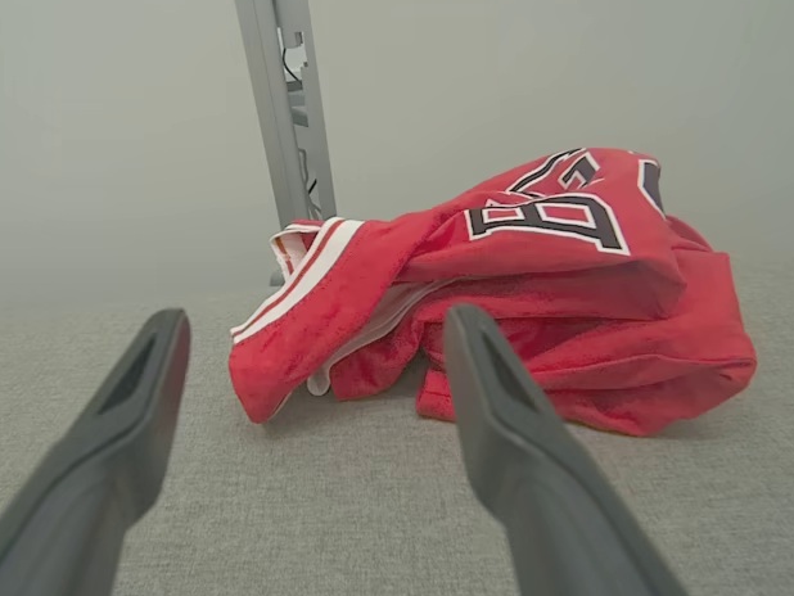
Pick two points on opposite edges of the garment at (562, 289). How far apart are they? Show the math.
Physical size ≈ 18.6 cm
Edge pixels: (285, 280), (736, 296)
Size in pixels = sqrt((736 - 285)^2 + (296 - 280)^2) = 451 px
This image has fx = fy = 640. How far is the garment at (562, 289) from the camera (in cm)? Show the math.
Distance = focal length * physical size / size in pixels = 640 * 18.6 / 451 = 26.4 cm
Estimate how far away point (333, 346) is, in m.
0.275
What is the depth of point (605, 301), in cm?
25.7
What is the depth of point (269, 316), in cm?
29.0
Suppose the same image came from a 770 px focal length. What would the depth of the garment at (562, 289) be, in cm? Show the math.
Distance = focal length * physical size / size in pixels = 770 * 18.6 / 451 = 31.8 cm
